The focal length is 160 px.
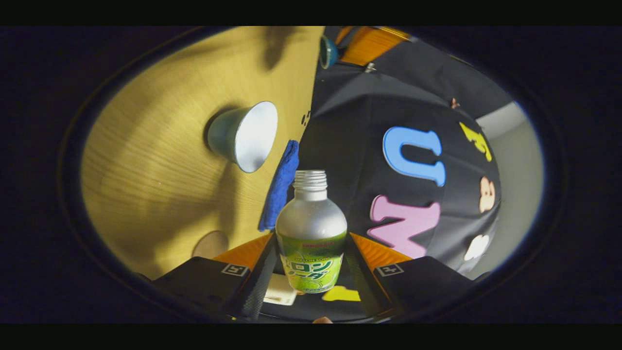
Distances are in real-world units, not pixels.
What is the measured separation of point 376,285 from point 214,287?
85 millimetres

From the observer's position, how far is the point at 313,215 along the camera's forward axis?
119 mm

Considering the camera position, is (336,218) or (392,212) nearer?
(336,218)

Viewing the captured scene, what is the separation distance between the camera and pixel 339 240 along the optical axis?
12.2 cm

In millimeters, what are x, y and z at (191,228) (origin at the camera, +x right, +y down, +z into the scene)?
(-112, 42, 119)

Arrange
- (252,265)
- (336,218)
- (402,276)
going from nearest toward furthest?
(402,276) → (252,265) → (336,218)

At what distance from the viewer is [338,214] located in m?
0.128

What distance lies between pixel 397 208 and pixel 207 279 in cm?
60.6

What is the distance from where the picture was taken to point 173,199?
0.303ft

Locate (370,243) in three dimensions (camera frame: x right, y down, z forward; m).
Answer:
(0.052, 0.050, 0.119)

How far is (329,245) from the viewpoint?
0.117 metres

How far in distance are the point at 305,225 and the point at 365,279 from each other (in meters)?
0.061

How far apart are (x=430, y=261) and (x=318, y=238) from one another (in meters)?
0.085

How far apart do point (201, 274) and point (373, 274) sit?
9.9 cm

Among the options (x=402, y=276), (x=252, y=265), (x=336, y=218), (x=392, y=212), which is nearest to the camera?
(x=402, y=276)

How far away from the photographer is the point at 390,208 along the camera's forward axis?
52.8 cm

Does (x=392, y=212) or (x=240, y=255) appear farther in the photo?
(x=392, y=212)

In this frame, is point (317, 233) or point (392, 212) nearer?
point (317, 233)

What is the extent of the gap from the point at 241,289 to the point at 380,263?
0.086 meters

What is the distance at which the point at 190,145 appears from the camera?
3.86 inches

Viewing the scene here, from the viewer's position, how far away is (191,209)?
0.118 metres

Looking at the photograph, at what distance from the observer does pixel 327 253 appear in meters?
0.118

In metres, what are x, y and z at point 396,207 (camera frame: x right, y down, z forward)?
(0.330, 0.071, 0.525)
